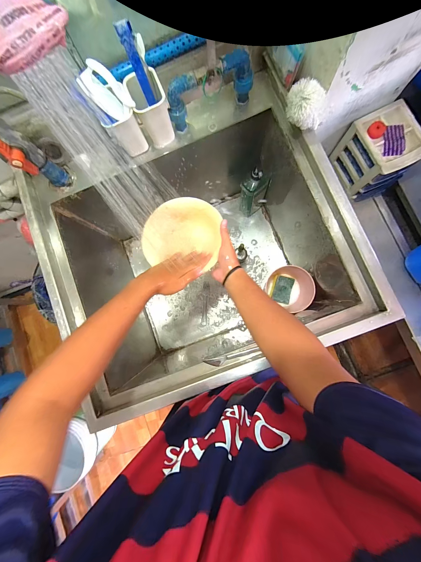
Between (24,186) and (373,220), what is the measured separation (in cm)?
97.3

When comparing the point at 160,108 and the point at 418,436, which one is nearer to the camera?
the point at 418,436

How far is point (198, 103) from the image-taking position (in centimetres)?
55.5

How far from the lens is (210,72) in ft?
1.428

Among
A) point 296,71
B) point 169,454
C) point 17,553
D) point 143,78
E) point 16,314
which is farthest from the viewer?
point 16,314

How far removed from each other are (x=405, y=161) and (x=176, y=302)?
81.5 cm

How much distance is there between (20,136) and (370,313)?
814 mm

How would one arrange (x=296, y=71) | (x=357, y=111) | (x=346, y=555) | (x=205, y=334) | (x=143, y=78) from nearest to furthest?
(x=346, y=555) → (x=143, y=78) → (x=296, y=71) → (x=357, y=111) → (x=205, y=334)

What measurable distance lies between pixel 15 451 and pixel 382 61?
82.0 centimetres

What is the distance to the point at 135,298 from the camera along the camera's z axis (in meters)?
0.391

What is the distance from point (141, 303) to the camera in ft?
1.310

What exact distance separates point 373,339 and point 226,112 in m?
1.284

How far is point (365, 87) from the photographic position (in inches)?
18.68

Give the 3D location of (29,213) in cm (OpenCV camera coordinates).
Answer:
(-44.0, -16.3, 53.2)

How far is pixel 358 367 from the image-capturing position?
120.3 centimetres

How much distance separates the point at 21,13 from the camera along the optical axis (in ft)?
0.456

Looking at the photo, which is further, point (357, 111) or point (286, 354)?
point (357, 111)

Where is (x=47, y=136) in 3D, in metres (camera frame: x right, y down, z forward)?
(-0.362, -0.322, 0.487)

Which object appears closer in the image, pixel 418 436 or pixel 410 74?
pixel 418 436

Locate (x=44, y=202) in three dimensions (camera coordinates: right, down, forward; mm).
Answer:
(-440, -208, 579)

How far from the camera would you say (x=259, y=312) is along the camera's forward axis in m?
0.396

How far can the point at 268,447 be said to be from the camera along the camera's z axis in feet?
0.875

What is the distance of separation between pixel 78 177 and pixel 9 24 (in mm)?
485
